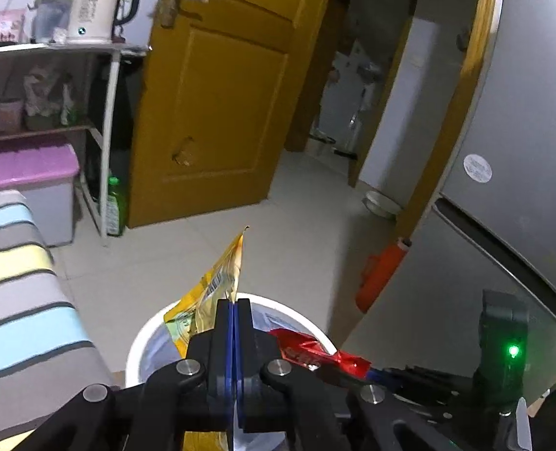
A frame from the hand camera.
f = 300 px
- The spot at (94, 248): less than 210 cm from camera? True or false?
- True.
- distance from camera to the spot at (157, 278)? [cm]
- 97 cm.
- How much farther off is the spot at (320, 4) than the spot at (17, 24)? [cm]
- 69 cm.
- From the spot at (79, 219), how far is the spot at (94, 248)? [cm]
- 21 cm.
